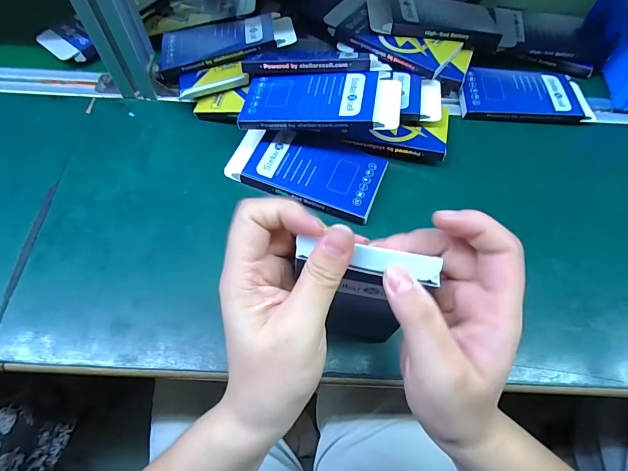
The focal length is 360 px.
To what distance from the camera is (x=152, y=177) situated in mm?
376

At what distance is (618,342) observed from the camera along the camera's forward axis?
31.6cm

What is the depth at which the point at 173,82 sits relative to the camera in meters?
0.427

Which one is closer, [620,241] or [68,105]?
[620,241]

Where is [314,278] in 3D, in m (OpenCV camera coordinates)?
(0.000, 0.021, 0.179)

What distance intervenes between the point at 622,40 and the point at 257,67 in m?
0.445

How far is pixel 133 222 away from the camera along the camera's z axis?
35.2 centimetres

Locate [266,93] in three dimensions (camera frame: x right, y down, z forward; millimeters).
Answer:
(-49, -148, 374)

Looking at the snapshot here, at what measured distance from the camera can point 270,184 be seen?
0.364 metres

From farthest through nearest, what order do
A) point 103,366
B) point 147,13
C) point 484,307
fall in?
point 147,13, point 103,366, point 484,307

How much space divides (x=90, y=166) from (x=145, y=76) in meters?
0.116

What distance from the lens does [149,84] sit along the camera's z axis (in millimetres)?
409

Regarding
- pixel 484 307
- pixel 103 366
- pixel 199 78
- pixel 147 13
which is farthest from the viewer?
pixel 147 13

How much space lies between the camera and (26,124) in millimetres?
404

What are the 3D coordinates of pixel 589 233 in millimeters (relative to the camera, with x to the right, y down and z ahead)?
(277, -2, 363)

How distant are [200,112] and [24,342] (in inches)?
10.75

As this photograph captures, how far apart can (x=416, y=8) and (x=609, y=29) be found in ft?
0.856

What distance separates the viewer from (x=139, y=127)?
1.322 ft

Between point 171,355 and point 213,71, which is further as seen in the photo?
point 213,71

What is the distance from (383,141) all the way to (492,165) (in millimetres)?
129

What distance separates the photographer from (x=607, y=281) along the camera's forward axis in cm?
34.4

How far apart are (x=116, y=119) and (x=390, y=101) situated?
30.2 centimetres

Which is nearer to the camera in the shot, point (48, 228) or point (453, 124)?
point (48, 228)
